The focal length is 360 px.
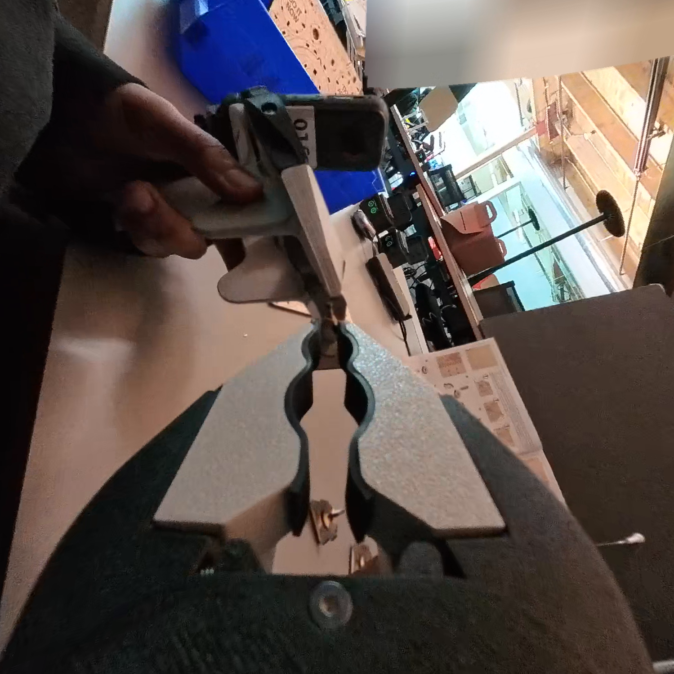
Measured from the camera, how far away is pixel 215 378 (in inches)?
9.72

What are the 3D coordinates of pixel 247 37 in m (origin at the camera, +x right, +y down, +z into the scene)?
(-0.085, -0.281, 0.356)

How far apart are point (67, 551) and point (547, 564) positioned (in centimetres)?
7.8

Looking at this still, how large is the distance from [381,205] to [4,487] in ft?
2.580

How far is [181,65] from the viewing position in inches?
14.76

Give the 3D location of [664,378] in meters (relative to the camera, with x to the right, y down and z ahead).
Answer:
(0.458, 0.060, 0.513)

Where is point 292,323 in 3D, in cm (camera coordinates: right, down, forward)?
(-4.7, -1.2, 36.9)

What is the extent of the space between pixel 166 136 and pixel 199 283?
0.367 ft

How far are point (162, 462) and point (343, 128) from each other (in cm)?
24.5

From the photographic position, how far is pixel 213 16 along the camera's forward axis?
338 mm

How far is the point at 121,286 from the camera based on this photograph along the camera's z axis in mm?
213

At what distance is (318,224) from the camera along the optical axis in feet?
0.515

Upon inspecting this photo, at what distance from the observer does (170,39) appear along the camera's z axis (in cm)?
38.7

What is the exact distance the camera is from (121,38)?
0.313 metres

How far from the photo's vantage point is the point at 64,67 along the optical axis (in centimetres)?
17.5

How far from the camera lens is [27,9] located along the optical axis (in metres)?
0.120

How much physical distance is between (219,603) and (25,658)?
2.6 cm
